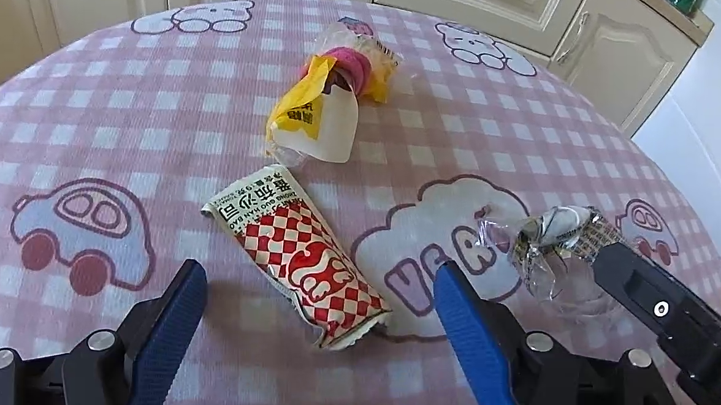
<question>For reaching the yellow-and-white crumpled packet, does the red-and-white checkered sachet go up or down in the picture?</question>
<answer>up</answer>
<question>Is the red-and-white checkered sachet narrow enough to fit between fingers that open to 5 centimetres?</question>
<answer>yes</answer>
